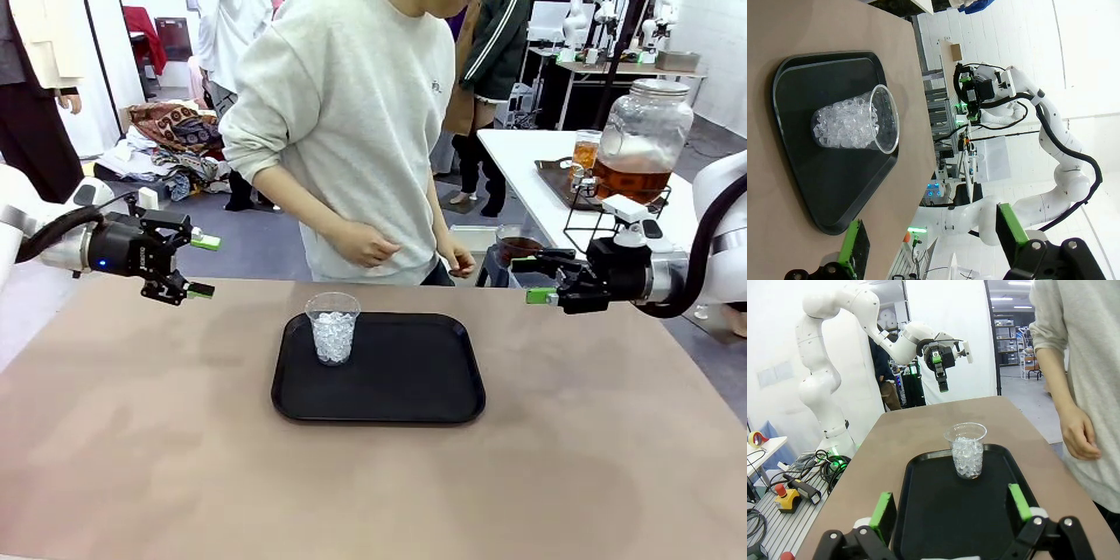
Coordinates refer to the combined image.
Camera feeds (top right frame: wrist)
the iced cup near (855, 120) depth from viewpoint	293 mm
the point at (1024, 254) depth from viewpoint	93 mm
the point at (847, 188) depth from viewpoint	394 mm
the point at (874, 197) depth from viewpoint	485 mm
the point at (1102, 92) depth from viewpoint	3381 mm
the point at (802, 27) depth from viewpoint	299 mm
